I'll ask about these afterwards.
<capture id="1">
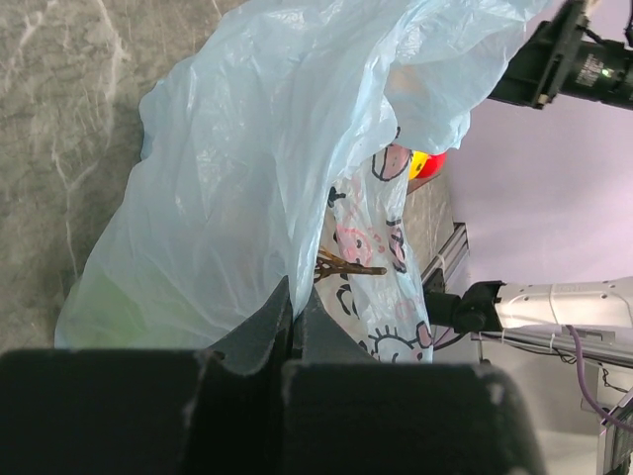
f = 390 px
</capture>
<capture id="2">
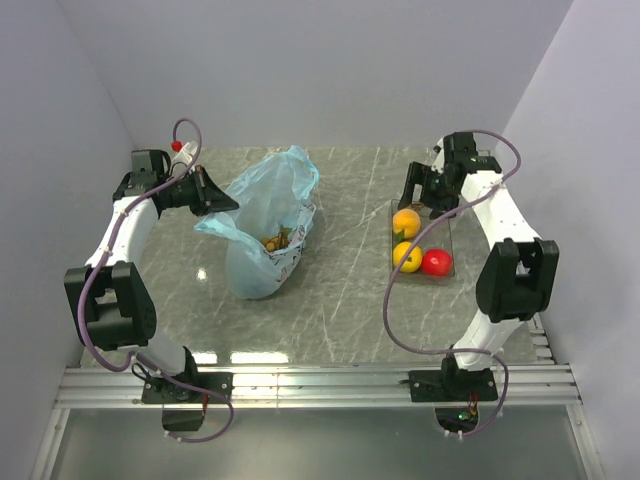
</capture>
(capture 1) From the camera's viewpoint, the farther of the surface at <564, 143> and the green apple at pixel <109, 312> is the surface at <564, 143>.
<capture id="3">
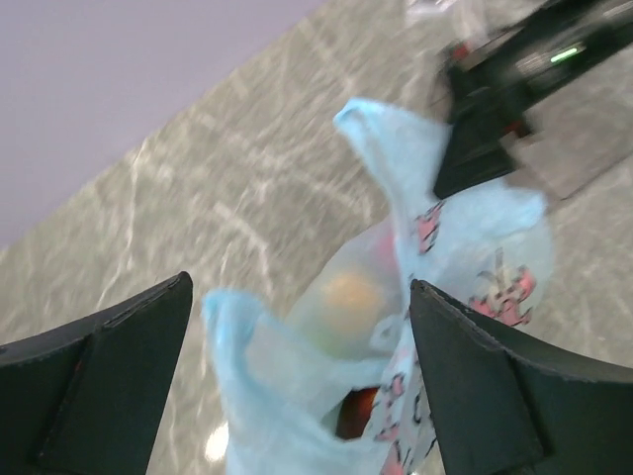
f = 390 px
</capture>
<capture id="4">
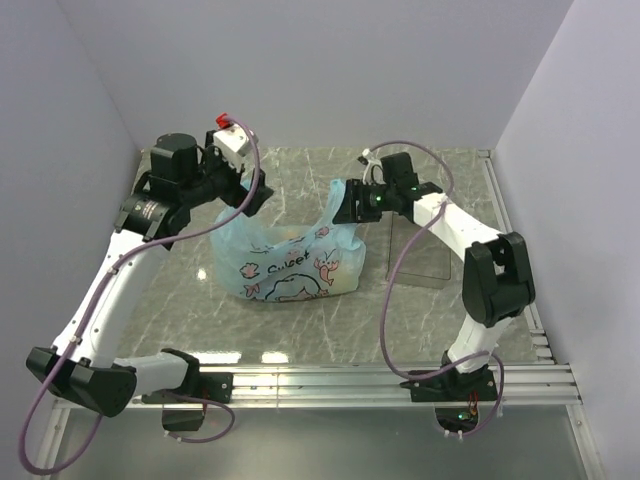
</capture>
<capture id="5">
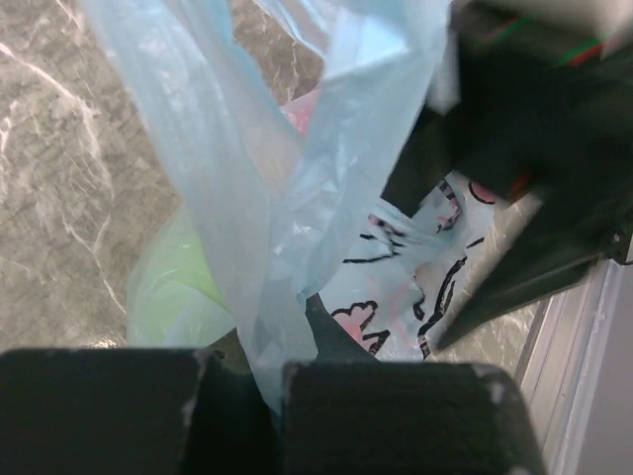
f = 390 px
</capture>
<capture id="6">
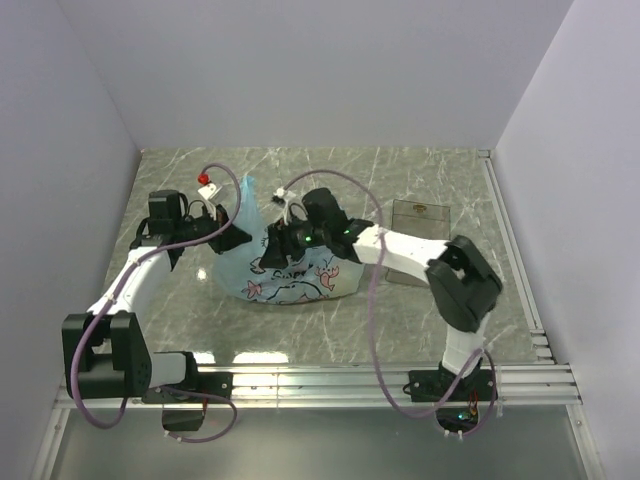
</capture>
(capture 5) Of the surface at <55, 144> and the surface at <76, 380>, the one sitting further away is the surface at <55, 144>.
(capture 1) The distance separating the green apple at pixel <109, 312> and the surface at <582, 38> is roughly 19.8 inches.
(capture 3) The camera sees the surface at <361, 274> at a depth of 16.8 inches.
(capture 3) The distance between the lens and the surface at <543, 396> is 2.5 inches.
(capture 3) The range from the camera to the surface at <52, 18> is 16.1 inches.
